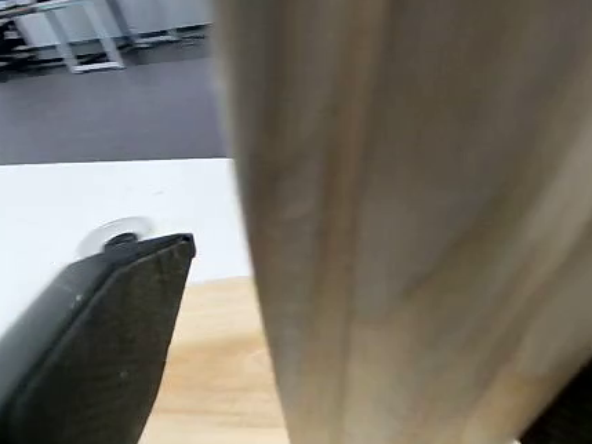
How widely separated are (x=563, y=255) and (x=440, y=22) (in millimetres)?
29

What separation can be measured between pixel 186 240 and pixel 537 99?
0.258 feet

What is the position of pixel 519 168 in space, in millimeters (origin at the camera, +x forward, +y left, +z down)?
(43, -24, -6)

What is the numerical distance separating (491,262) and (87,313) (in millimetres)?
56

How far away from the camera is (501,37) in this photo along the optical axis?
0.04m

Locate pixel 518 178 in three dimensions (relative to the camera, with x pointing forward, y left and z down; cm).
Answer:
(4.3, -2.4, -0.5)

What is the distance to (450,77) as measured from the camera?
0.04 m

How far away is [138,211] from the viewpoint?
375mm

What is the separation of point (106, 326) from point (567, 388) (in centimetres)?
6.6

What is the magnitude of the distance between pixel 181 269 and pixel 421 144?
0.220ft

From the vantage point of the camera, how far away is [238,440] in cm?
18.0

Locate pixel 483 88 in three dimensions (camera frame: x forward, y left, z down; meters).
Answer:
(0.043, -0.020, -0.014)

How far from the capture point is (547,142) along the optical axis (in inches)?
1.66

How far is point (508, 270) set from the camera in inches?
1.81

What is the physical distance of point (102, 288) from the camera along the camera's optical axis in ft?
0.22

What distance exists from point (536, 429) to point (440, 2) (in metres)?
0.06

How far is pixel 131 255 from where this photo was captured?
0.08m

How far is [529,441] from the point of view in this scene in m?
0.06
